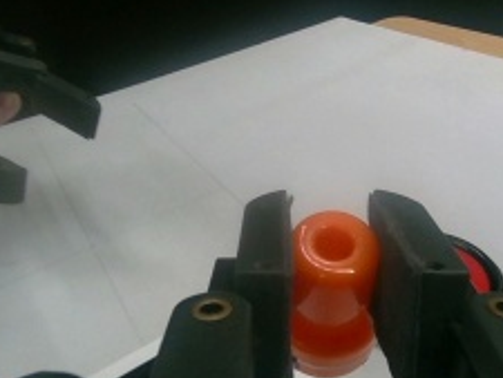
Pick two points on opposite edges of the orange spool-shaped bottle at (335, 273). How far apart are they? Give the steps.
Real size ≈ 3.4 cm
Endpoints: (333, 377), (337, 211)
Size in the image = sqrt((337 - 333)^2 + (377 - 211)^2) = 166 px
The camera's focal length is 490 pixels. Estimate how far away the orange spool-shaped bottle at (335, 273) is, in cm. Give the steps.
Depth = focal length * real size / size in the image = 490 * 3.4 / 166 = 10.0 cm
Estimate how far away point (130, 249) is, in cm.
29.2
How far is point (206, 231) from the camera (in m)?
0.295
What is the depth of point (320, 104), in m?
0.419
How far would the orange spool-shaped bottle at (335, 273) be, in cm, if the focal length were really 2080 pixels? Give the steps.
Depth = focal length * real size / size in the image = 2080 * 3.4 / 166 = 42.6 cm
